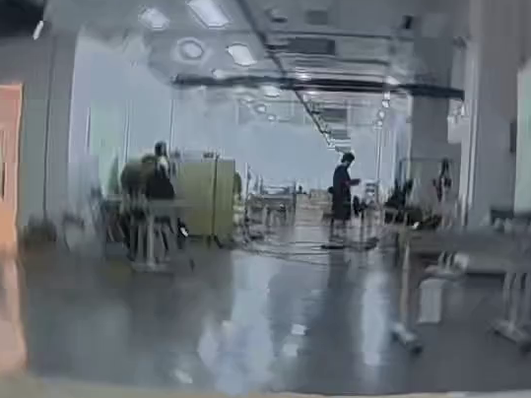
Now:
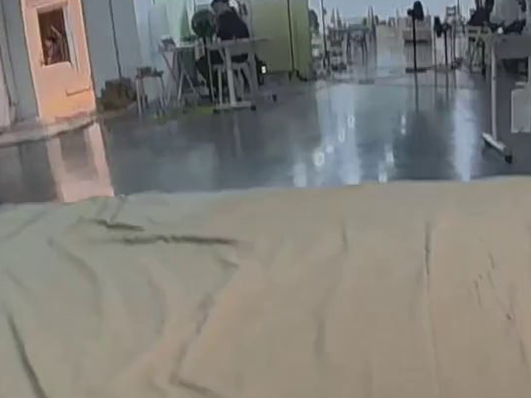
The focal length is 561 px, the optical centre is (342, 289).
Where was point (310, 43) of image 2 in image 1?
[232, 210]
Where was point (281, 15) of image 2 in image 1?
[207, 180]
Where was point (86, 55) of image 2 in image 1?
[14, 189]
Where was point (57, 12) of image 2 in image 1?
out of view
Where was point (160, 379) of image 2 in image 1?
out of view
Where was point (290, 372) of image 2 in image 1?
out of view
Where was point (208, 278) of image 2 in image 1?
out of view
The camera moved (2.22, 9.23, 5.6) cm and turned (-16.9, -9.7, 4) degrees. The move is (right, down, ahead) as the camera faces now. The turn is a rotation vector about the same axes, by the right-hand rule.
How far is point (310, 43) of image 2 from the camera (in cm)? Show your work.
Same point in image 1: (232, 210)
Lens distortion: too large to triangulate
Estimated depth ≈ 658.4 cm
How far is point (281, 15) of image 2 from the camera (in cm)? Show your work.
Same point in image 1: (207, 180)
Lens distortion: too large to triangulate
Estimated depth ≈ 647.1 cm
